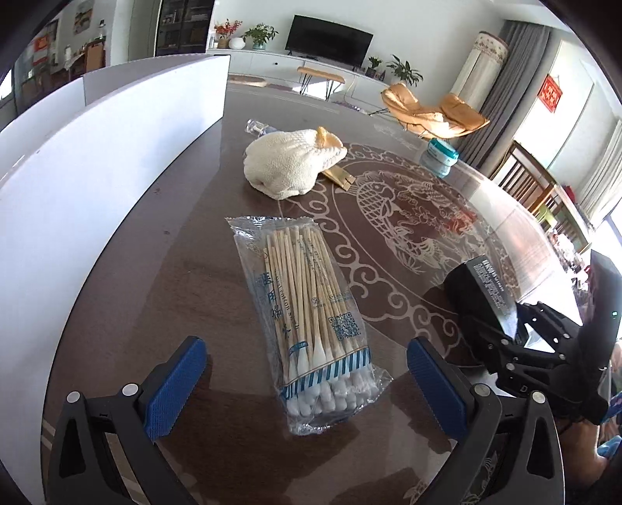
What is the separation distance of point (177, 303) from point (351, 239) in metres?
0.144

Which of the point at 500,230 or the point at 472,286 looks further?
the point at 500,230

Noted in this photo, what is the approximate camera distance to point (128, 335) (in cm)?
11.3

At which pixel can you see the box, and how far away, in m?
[482,288], 0.162 m

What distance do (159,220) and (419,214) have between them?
0.269 metres

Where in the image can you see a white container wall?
[97, 155]

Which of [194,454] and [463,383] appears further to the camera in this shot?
[194,454]

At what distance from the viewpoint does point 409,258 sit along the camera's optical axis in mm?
207

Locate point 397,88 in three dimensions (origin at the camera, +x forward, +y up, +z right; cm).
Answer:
(153.4, 157.9, 80.5)

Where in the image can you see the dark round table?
[175, 272]

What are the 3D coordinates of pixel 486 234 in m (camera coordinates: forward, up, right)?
(0.294, 0.055, 0.284)

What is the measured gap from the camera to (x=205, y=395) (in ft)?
0.357

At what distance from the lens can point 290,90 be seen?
2042 millimetres

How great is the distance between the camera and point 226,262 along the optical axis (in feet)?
0.520

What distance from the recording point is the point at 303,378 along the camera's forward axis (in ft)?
0.350

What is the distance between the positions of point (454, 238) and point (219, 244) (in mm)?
261

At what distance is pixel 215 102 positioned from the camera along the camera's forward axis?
246 mm

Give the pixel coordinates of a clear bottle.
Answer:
(257,128)

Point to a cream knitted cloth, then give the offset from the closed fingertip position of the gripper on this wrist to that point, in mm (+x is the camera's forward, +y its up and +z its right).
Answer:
(288, 163), offset (50, 120, -13)

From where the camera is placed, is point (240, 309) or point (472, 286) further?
point (472, 286)

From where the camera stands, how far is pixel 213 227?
0.565 feet

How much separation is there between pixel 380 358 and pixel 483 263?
14.0cm
